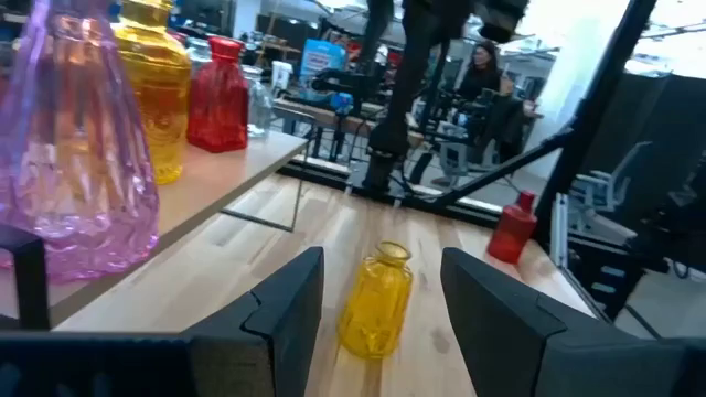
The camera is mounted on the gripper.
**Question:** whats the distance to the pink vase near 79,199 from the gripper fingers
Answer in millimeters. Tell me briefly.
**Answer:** Right now, the pink vase near 79,199 is 133 millimeters from the gripper tips.

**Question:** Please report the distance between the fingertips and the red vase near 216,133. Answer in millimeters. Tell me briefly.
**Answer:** The separation between the fingertips and the red vase near 216,133 measures 310 millimeters.

